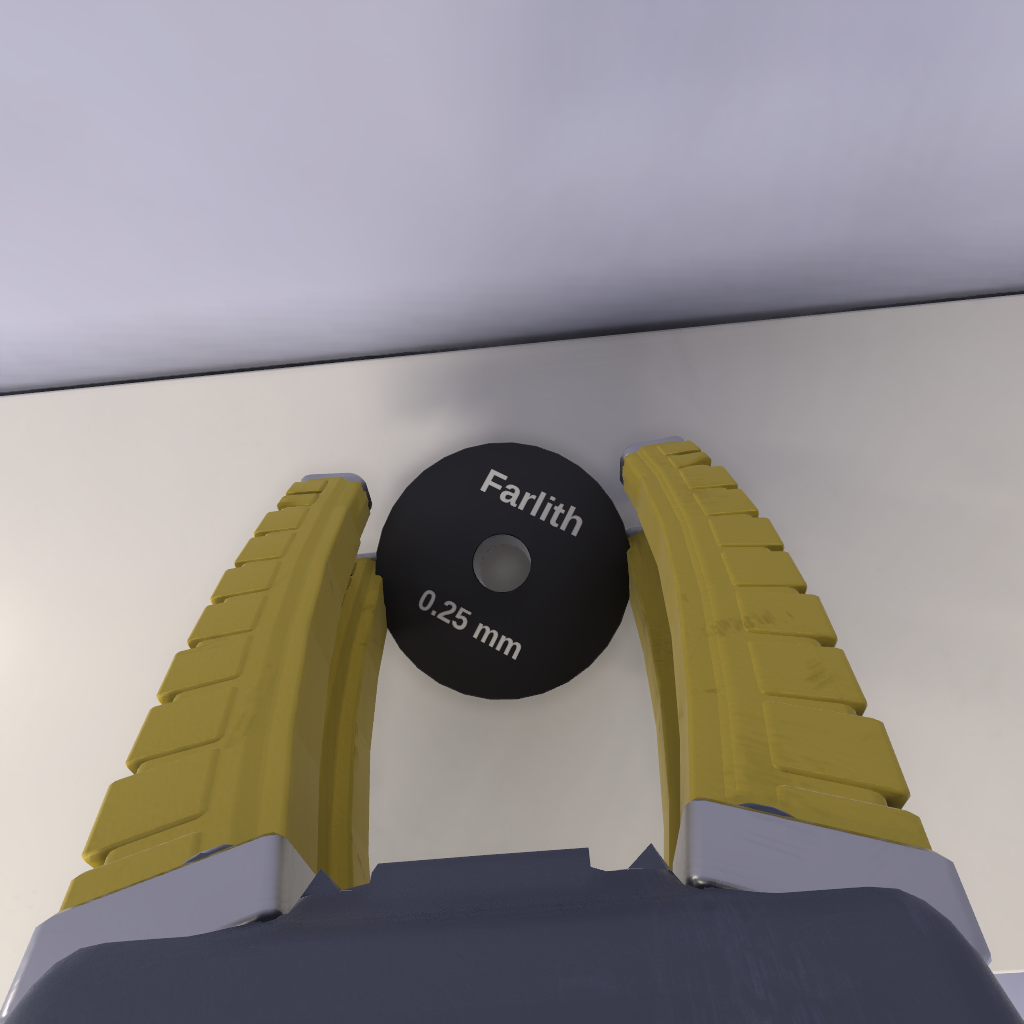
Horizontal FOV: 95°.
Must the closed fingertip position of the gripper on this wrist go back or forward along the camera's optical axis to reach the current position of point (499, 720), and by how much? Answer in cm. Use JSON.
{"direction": "forward", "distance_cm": 2.6}

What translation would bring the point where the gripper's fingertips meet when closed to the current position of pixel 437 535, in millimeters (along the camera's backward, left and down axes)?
(-2, 20, 3)

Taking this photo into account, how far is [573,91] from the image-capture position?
10.9cm

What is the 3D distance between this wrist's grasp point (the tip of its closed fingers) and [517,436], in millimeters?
60

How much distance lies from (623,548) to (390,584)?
7.3 centimetres

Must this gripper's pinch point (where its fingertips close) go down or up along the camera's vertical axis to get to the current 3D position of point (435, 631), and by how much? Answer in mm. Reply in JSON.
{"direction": "down", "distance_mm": 32}

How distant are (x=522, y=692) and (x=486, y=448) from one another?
0.076 m

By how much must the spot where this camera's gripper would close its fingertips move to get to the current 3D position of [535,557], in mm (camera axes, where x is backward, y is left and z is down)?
(1, -11, 10)

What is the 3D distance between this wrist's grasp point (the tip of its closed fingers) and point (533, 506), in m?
0.012

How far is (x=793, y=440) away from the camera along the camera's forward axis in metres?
0.189

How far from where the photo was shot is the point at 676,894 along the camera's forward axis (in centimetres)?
4.7

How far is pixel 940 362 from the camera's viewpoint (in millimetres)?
192

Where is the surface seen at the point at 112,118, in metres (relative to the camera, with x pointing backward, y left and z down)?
(-0.107, 0.091, -0.090)

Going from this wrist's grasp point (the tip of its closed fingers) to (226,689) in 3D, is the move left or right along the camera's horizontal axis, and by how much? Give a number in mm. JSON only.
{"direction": "left", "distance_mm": 42}

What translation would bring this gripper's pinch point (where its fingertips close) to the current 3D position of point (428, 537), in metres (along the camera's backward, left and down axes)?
(-0.002, 0.023, 0.004)

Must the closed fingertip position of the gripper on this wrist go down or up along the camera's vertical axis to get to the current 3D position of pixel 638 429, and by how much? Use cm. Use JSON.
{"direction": "up", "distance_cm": 3.8}

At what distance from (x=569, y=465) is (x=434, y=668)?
75 millimetres

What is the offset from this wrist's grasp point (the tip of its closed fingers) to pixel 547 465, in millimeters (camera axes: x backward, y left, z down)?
(-6, -15, -19)

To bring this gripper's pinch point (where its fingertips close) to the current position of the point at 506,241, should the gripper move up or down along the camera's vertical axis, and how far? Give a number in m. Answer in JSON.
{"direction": "up", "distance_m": 0.092}

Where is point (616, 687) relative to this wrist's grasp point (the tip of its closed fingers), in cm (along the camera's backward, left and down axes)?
(-2.6, -4.2, 6.0)
